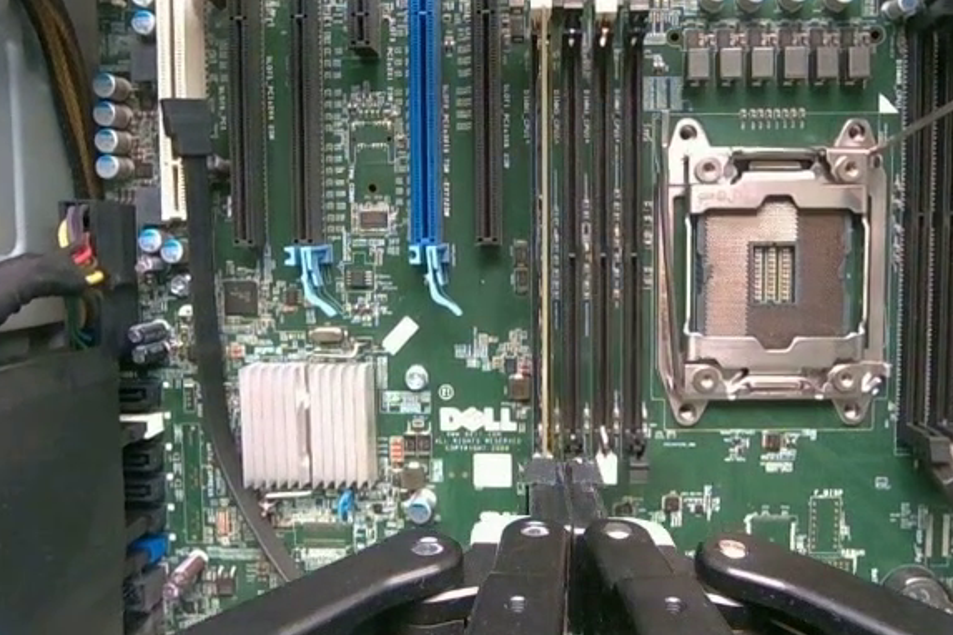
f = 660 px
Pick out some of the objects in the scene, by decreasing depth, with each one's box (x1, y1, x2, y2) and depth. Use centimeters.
black memory slot: [554, 10, 584, 455], 22.4 cm
silver heatsink: [238, 362, 378, 489], 22.4 cm
black memory slot: [589, 30, 615, 444], 22.4 cm
silver CPU socket: [655, 118, 890, 426], 22.2 cm
black memory slot: [526, 35, 551, 422], 22.2 cm
black expansion slot: [619, 2, 649, 467], 22.1 cm
black memory slot: [898, 32, 938, 454], 21.8 cm
black cable: [160, 100, 301, 582], 20.5 cm

